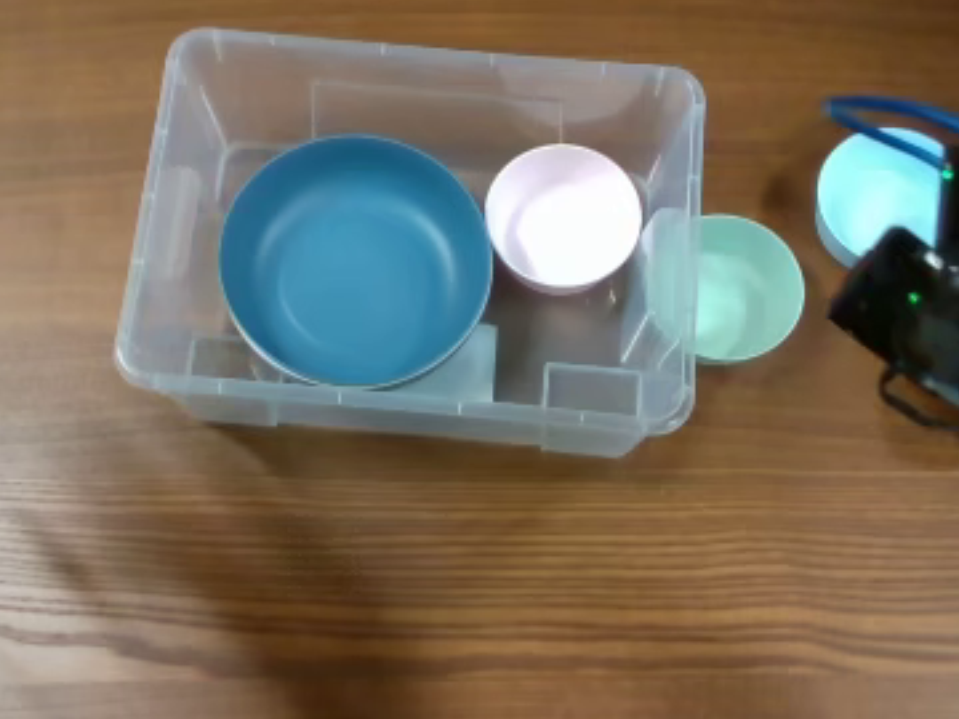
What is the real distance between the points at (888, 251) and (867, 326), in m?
0.046
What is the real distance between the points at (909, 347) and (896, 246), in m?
0.070
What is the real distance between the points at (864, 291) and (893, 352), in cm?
4.2
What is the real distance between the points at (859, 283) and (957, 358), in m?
0.164
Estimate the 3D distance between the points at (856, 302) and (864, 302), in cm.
0.5
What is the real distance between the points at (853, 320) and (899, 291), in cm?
3.1
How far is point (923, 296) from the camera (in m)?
0.676
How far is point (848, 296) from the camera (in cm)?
72.7
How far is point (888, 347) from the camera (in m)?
0.731
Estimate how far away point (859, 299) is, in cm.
72.7
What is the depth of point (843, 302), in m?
0.727
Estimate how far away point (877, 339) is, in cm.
73.0
